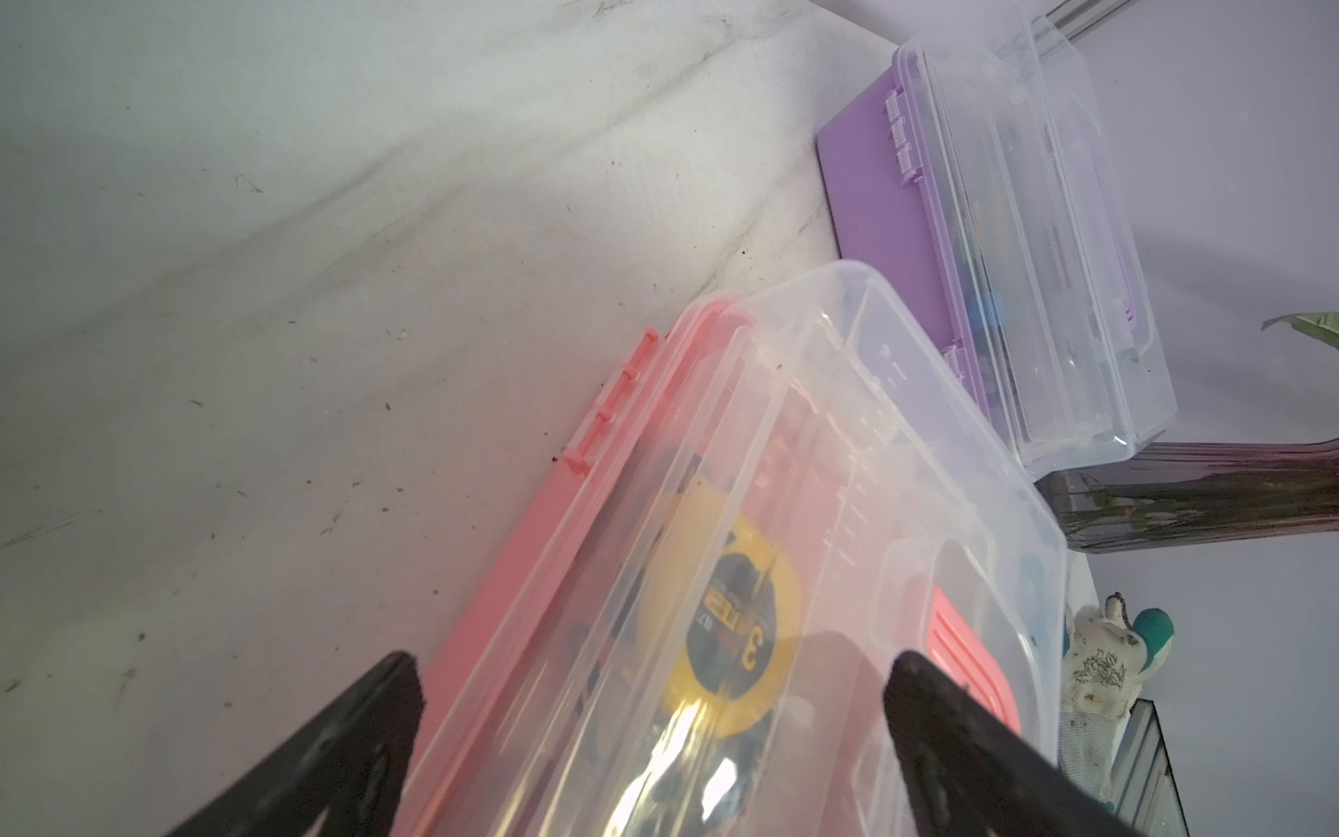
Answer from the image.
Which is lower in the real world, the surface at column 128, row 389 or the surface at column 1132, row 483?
the surface at column 128, row 389

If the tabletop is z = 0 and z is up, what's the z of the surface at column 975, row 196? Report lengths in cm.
8.4 cm

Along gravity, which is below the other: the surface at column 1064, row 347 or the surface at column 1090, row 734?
the surface at column 1090, row 734

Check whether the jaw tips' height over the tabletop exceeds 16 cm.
no

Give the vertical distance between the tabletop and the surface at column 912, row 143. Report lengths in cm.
6.5 cm

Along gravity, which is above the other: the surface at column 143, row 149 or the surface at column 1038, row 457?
the surface at column 1038, row 457

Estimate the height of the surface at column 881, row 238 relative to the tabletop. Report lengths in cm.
3.2 cm

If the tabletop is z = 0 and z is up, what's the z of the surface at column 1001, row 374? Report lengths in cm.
7.6 cm

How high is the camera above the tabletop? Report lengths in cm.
18.9 cm

